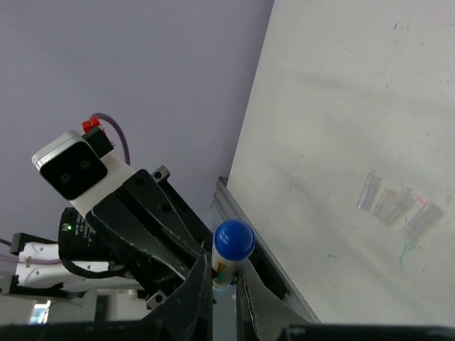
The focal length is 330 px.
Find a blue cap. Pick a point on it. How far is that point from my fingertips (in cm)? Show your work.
Where the fingertips would meet: at (226, 239), depth ≈ 14.9 cm
Blue cap: at (233, 237), depth ≈ 10.4 cm
Ahead = object depth - fingertip depth = 10.4 - 14.9 = -4.5 cm
Right of the fingertips ≈ 0.3 cm
Down from the fingertips ≈ -0.6 cm
Total distance = √(ahead² + right² + down²) = √((-4.5)² + 0.3² + (-0.6)²) = 4.5 cm
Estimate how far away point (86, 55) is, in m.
0.613
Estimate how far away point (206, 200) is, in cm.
83.7
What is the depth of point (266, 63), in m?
0.634
